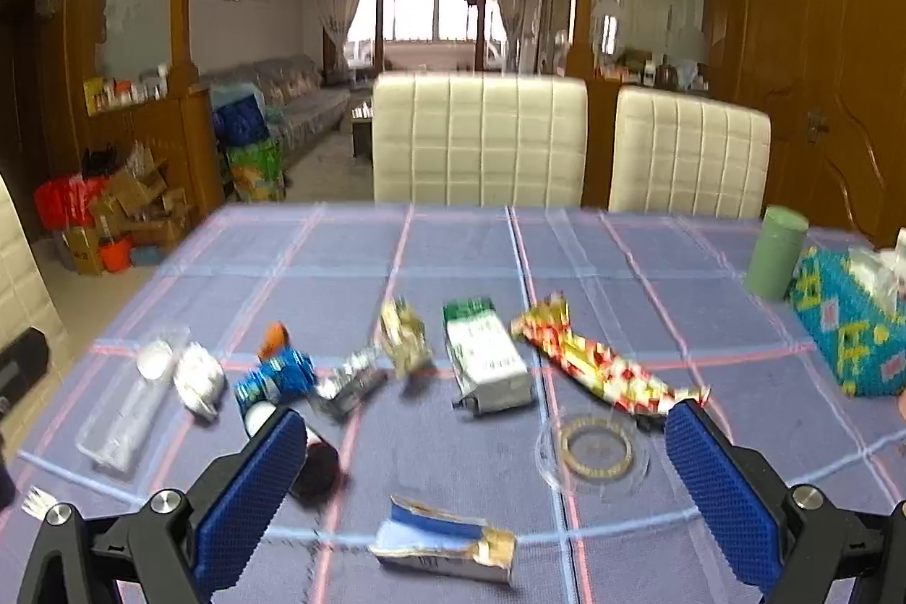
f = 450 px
Was the camera aimed too far left to have the green cup centred?
[A] no
[B] yes
Answer:
[B] yes
If the green cup and the red-yellow wrapper swapped places, would the green cup end up farther left in the picture?
[A] no
[B] yes
Answer:
[B] yes
If a marble started at the red-yellow wrapper and rolled straight toward the left edge of the photo, would it cross the photo's centre line?
[A] no
[B] yes
Answer:
[B] yes
If a pan meant to centre the teal tissue box at (861, 324) went the right way but far too far, which edge of the view would the teal tissue box at (861, 324) drift toward, left or right?
[A] left
[B] right
Answer:
[A] left
